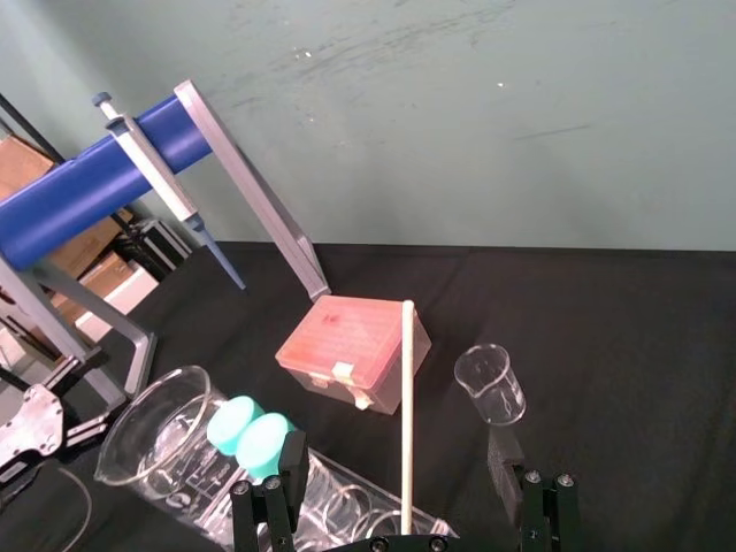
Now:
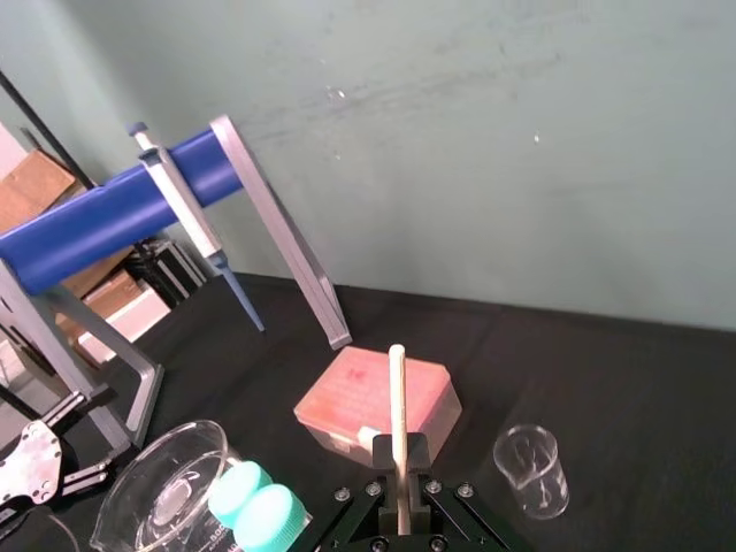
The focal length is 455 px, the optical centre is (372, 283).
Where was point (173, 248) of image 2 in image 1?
[159, 226]
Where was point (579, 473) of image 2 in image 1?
[534, 383]
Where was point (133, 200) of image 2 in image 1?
[106, 171]
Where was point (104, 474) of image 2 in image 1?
[103, 425]
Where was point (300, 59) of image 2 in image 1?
[263, 20]
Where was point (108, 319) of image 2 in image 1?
[105, 298]
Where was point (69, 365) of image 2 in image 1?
[63, 334]
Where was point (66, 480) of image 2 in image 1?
[69, 433]
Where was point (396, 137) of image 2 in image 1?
[365, 94]
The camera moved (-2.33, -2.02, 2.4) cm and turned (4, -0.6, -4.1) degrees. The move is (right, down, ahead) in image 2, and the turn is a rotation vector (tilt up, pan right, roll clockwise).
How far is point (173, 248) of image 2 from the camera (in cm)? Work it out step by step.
In image 1: (159, 226)
Lens distortion: small
With the camera's turn undone = (159, 226) rotated by (-4, 0.6, 4.1) degrees = (170, 244)
Disparity in y = 244 - 248 = -4 px, too small to triangulate
Depth ≈ 166.2 cm
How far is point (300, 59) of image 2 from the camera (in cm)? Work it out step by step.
In image 1: (263, 20)
Lens distortion: small
With the camera's turn undone = (263, 20) rotated by (-4, 0.6, 4.1) degrees = (289, 55)
Disparity in x = 289 - 300 = -11 px
Pixels from centre = 289 - 372 = -83 px
Depth = (focal length · move right - pixels from centre · move ahead) / disparity = (455 · (-2.33) - (-83) · 2.4) / (-11) = (-1060.15 - (-199.2)) / (-11) = -860.95 / (-11) = 78.3 cm
